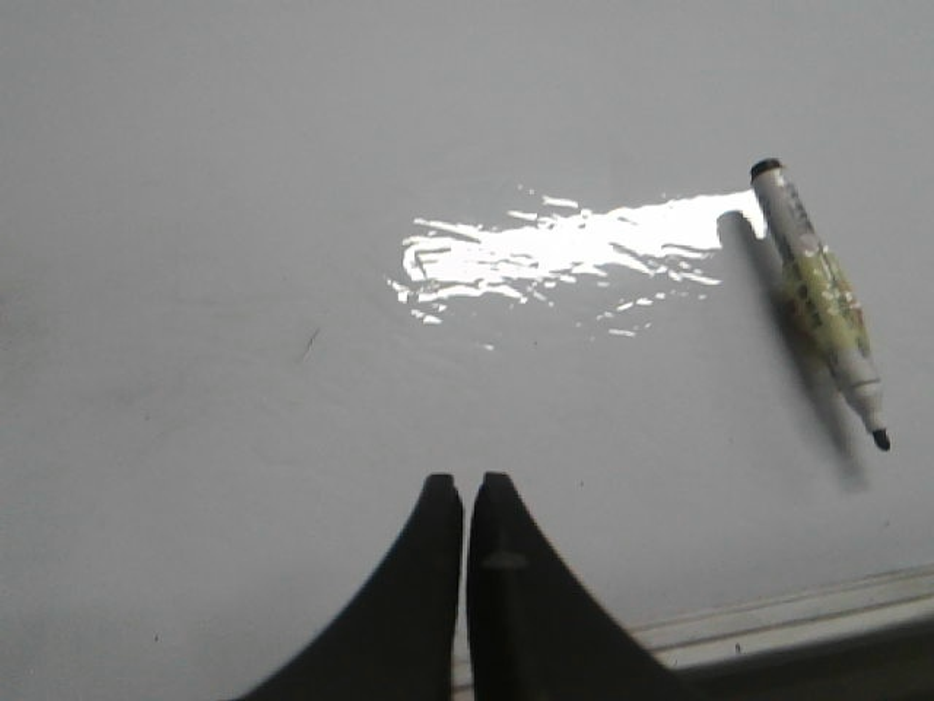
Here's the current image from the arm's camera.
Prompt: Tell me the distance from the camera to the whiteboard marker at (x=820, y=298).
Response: 28.3 cm

